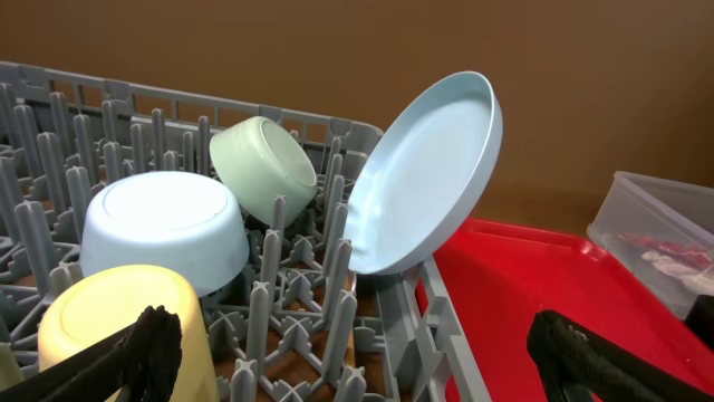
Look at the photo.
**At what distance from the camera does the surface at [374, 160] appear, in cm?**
The surface at [374, 160] sits about 39.0 cm away.

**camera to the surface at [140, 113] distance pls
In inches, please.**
Close to 18.2 in.

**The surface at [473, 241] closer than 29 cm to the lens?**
No

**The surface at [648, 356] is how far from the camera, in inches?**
I'd estimate 14.0 in.

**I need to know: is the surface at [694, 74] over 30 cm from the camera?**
Yes

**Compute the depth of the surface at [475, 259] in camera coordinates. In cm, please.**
It's 43.8 cm away.

